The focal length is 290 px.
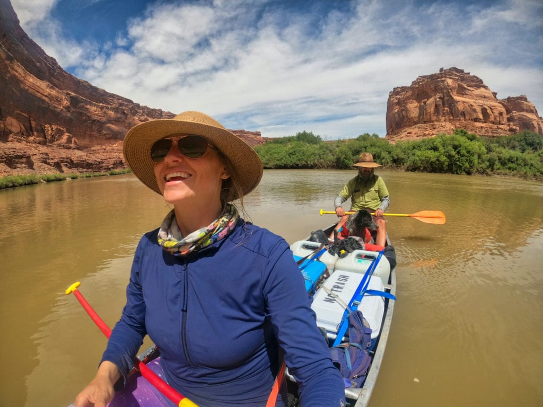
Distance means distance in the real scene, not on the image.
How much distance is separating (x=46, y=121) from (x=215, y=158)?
48066mm

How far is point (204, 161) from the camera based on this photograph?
4.49 feet

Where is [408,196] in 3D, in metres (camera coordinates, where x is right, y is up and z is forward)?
(7.22, 0.38, 15.14)

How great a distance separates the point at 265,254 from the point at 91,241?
7.64m

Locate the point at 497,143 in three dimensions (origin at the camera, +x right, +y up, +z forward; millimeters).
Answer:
(36639, 9773, 46469)

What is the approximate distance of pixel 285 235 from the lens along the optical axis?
768cm

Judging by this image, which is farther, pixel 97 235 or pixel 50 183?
pixel 50 183

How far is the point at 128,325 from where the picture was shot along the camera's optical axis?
4.89 feet

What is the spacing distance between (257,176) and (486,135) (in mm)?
80034

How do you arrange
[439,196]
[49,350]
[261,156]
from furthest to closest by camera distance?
[261,156], [439,196], [49,350]

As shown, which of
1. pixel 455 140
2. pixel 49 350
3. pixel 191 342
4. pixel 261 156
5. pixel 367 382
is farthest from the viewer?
pixel 261 156

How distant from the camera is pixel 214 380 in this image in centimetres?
126

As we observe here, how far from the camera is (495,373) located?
2889mm

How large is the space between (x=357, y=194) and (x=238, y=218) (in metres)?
4.88

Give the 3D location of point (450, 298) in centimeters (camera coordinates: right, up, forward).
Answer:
(273, -145, 435)

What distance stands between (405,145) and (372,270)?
141 ft

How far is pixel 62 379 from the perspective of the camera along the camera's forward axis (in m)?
2.88

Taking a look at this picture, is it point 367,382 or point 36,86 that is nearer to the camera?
point 367,382

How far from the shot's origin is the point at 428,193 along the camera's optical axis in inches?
641

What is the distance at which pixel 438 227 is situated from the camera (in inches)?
341

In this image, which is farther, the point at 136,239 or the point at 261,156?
the point at 261,156

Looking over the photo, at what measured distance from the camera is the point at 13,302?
436 centimetres

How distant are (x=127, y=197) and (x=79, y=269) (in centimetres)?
1038
